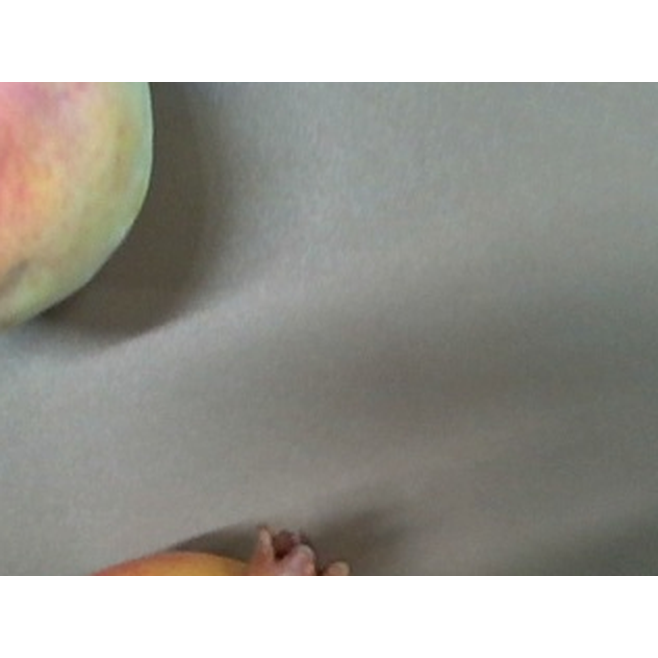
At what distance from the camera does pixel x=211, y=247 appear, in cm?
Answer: 17.4 cm
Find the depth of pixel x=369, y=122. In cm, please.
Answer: 17.2 cm
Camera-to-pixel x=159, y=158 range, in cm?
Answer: 17.4 cm
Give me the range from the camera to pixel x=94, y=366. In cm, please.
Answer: 17.5 cm
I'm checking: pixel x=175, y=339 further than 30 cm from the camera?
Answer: Nope
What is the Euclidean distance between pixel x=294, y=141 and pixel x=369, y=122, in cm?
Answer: 1.6 cm
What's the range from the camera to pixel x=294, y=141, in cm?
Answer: 17.3 cm
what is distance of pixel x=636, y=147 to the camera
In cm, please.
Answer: 17.1 cm
